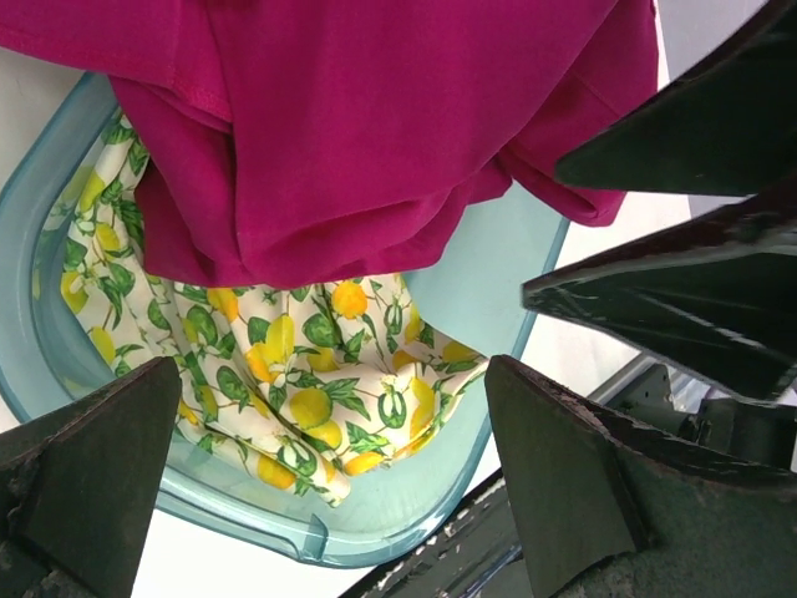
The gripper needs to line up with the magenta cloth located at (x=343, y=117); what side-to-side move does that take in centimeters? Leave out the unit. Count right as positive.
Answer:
0.4
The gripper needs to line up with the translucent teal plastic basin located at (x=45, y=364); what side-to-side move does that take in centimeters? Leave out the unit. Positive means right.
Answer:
-12.7
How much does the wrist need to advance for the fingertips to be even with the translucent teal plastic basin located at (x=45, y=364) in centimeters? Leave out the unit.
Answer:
4.9
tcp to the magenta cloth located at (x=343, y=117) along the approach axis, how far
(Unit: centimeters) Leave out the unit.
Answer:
10.1
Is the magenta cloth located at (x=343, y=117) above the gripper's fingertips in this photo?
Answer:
yes
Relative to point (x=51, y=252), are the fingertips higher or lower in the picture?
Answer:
lower
